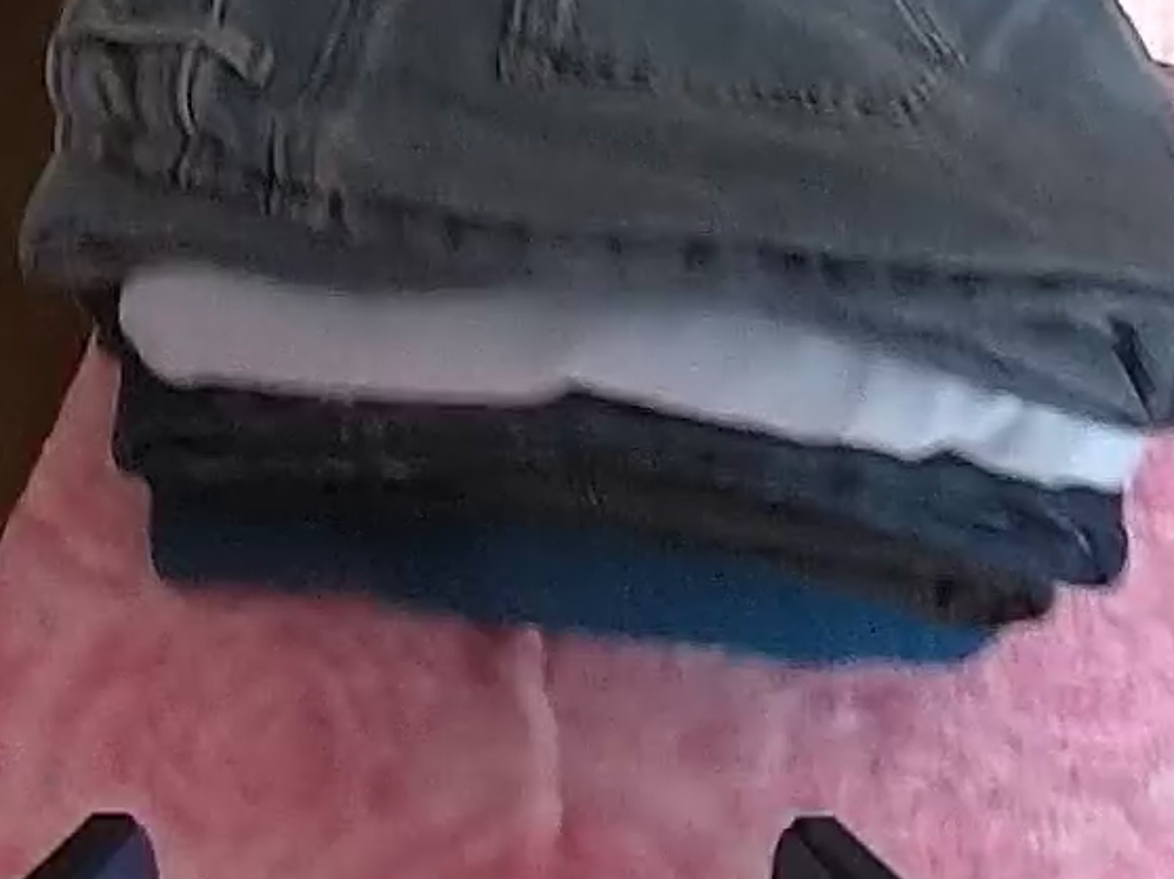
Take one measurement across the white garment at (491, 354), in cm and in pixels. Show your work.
True size: about 25.7 cm
Opposite edges: (119, 311), (1135, 429)
Size in the image = sqrt((1135 - 119)^2 + (429 - 311)^2) = 1023 px
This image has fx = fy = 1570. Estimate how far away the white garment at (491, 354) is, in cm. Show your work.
Distance = focal length * true size / size in the image = 1570 * 25.7 / 1023 = 39.4 cm
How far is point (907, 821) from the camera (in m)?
0.48
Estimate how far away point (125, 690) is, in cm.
48.3
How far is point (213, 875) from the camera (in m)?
0.45
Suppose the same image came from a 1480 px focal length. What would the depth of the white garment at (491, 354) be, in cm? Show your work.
Distance = focal length * true size / size in the image = 1480 * 25.7 / 1023 = 37.2 cm
